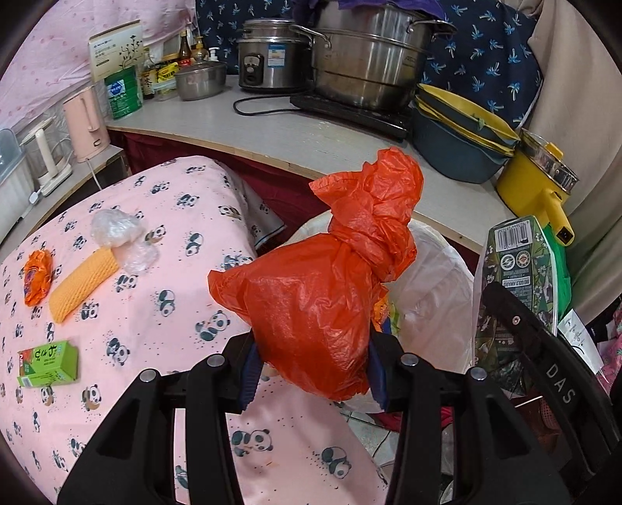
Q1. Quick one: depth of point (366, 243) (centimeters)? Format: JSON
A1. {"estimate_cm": 11.3}

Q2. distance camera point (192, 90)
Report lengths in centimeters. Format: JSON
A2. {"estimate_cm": 56.3}

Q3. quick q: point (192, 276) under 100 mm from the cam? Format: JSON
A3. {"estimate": false}

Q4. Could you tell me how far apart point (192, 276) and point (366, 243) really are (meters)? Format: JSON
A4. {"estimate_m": 0.208}

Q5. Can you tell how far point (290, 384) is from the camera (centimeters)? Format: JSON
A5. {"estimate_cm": 18.1}

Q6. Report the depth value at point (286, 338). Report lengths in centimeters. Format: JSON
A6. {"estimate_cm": 8.8}

